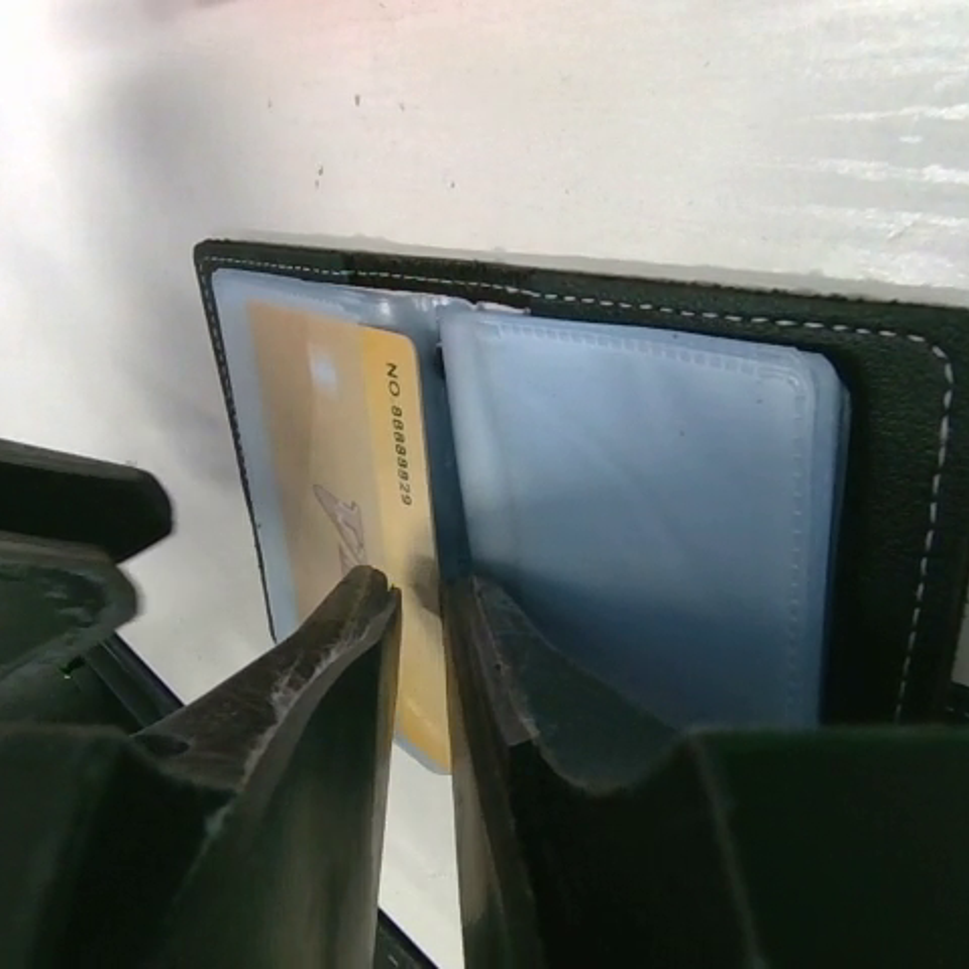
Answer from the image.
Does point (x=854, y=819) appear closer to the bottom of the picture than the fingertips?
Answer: yep
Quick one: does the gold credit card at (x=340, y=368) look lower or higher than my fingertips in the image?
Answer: higher
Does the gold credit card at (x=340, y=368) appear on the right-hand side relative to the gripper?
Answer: nope
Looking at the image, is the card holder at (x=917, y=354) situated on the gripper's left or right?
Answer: right
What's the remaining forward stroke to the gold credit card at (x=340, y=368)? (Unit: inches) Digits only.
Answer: 1.4
